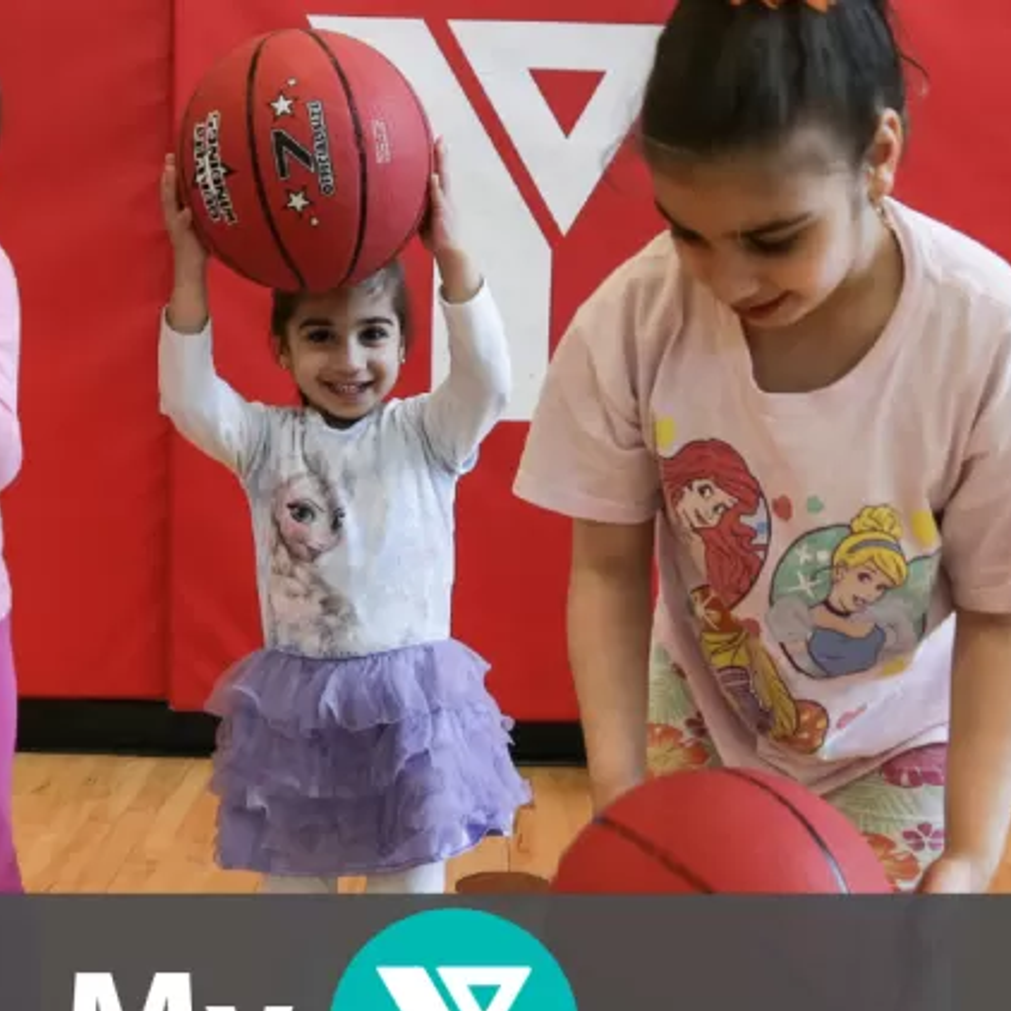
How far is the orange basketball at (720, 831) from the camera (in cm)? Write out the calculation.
Opposite edges: (550, 883), (890, 883)
Actual size ≈ 27.5 cm
Apparent size = 890 - 550 = 340 px
Focal length ≈ 1480 px
Depth = focal length × actual size / apparent size = 1480 × 27.5 / 340 = 119.7 cm
